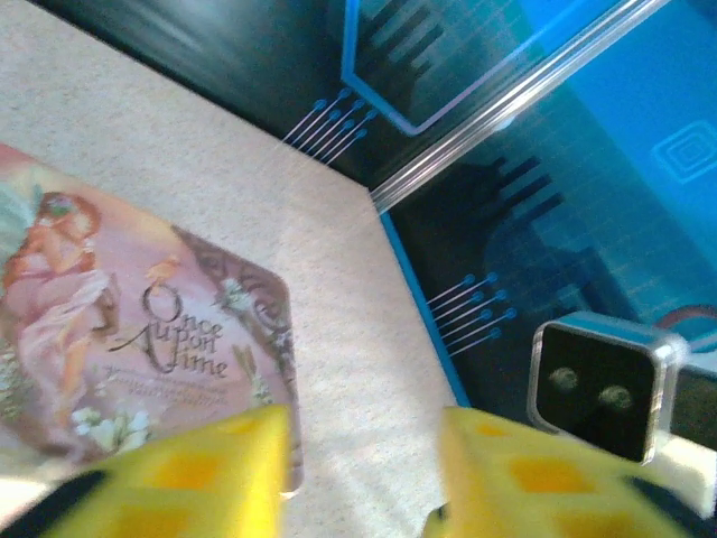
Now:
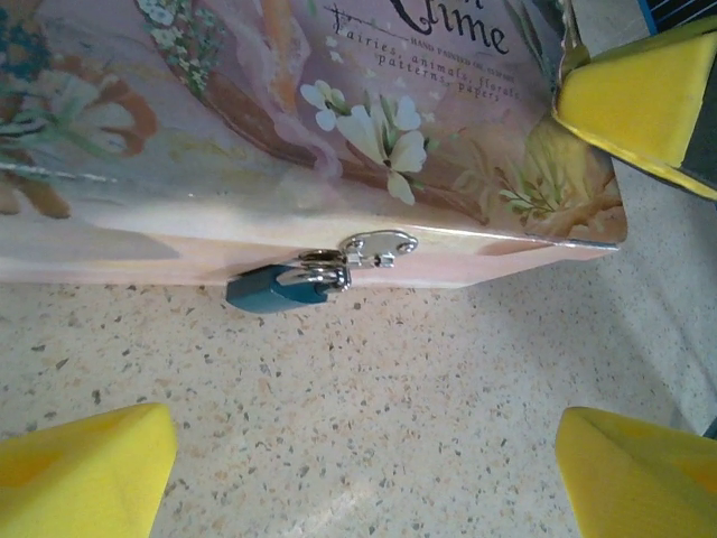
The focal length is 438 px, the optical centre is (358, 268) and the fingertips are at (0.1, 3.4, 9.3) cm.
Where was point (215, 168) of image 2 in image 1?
[3, 462]
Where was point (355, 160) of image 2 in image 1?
[94, 450]
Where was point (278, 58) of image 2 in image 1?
[63, 399]
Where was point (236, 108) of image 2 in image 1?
[27, 429]
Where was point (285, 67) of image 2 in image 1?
[66, 403]
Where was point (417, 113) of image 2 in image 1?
[147, 419]
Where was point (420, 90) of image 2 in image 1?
[153, 405]
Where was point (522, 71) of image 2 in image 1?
[235, 386]
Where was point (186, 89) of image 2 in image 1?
[2, 422]
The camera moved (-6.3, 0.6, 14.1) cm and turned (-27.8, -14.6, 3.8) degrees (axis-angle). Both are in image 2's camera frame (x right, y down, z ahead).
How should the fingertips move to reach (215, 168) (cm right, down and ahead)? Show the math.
In image 1: (3, 462)
Lens distortion: small
Without the rotation = (3, 462) rotated by (27.8, 14.6, -3.8) degrees = (184, 242)
Shift in y = 242 − 168 = 74 px
Pixels from centre = 242 − 268 = -26 px
Depth = (focal length × move down − pixels from centre × move ahead) / shift = (438 × 0.6 − (-26) × 14.1) / 74 = (262.8 − (-366.6)) / 74 = 629.4 / 74 = 8.5 cm
Right of the camera = (x − centre x) × depth / focal length = (215 − 358) × 8.5 / 438 = -2.8 cm
Down from the camera = (y − centre y) × depth / focal length = (168 − 268) × 8.5 / 438 = -1.9 cm
From the fingertips = (right, down, depth) − fingertips = (-2.8, -1.9, 8.5) − (0.1, 3.4, 9.3) = (-2.9, -5.3, -0.8) cm
Is that point where the fingertips would close? no
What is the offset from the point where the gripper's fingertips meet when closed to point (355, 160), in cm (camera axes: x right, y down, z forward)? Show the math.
In image 1: (94, 450)
Lens distortion: small
Without the rotation = (94, 450) rotated by (27.8, 14.6, -3.8) degrees = (246, 231)
Shift in x = 246 − 355 = -109 px
Pixels from centre = 246 − 358 = -112 px
Depth = (focal length × move right − pixels from centre × move ahead) / shift = (438 × (-6.3) − (-112) × 14.1) / (-109) = (-2759.4 − (-1579.2)) / (-109) = -1180.2 / (-109) = 10.8 cm
Right of the camera = (x − centre x) × depth / focal length = (355 − 358) × 10.8 / 438 = -0.1 cm
Down from the camera = (y − centre y) × depth / focal length = (160 − 268) × 10.8 / 438 = -2.7 cm
From the fingertips = (right, down, depth) − fingertips = (-0.1, -2.7, 10.8) − (0.1, 3.4, 9.3) = (-0.2, -6.1, 1.5) cm
Is that point where the fingertips would close? no
